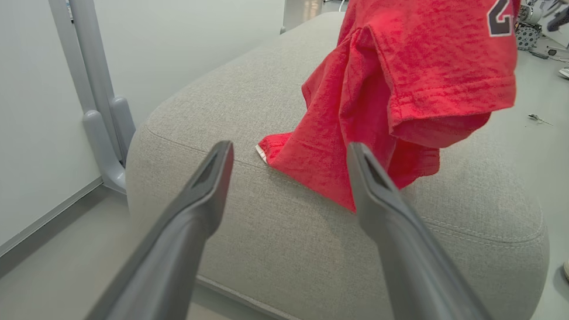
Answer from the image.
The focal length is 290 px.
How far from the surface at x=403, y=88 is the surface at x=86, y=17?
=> 61.2 cm
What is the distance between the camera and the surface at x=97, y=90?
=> 58.5 cm
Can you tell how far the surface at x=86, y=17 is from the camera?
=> 51.4 cm
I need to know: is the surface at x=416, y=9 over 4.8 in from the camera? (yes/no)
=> yes
